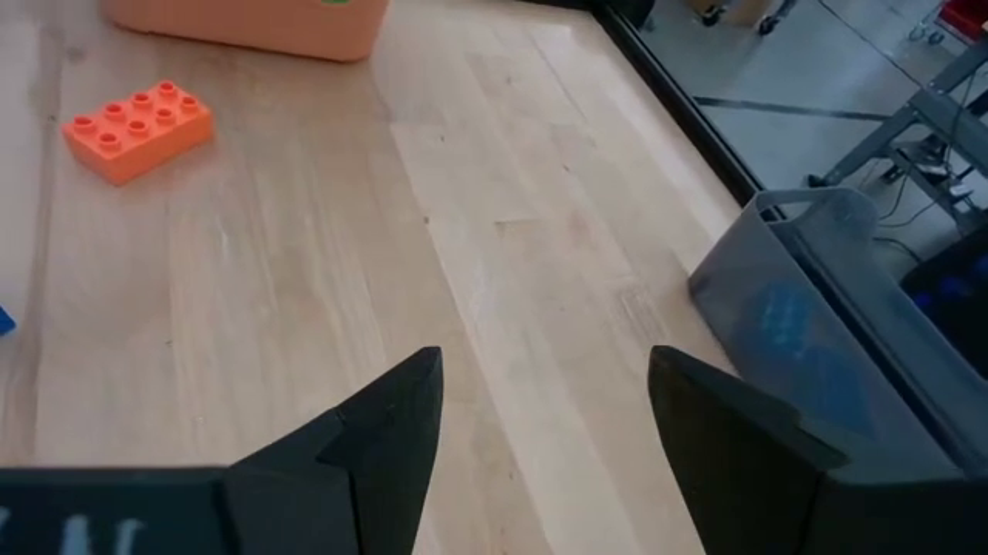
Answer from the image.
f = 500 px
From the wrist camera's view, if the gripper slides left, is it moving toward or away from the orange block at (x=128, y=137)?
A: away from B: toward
B
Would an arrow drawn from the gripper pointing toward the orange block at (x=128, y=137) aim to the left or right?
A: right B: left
B
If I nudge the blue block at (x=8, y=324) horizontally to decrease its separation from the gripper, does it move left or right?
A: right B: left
A
